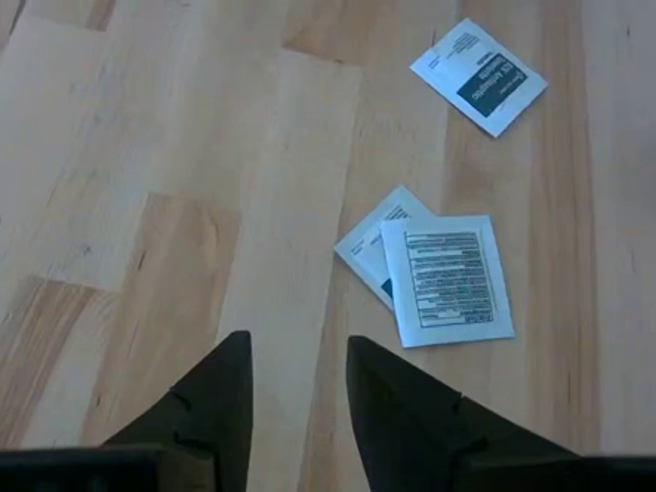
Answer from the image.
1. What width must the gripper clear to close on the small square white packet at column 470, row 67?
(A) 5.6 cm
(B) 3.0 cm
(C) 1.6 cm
(A)
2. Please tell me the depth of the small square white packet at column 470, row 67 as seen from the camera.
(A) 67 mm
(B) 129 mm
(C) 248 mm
(C)
